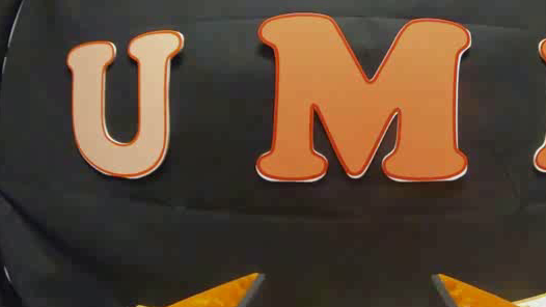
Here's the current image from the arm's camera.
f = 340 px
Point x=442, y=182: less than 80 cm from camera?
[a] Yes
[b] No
[a] Yes
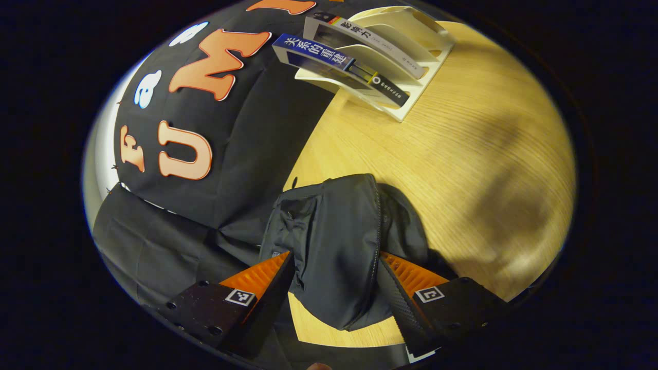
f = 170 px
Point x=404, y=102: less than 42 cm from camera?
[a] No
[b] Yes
[b] Yes
